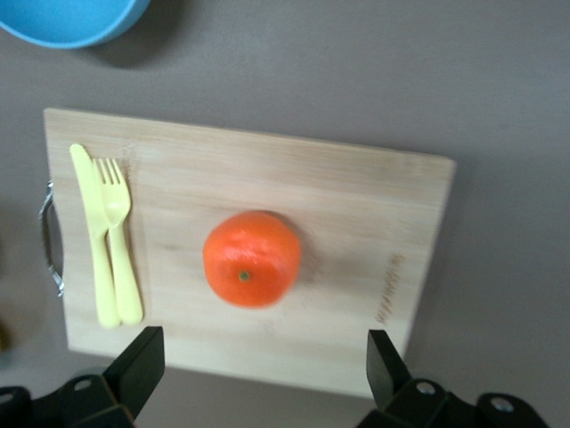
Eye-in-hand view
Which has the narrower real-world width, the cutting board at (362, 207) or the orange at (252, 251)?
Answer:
The orange
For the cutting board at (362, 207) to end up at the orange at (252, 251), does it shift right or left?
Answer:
Left
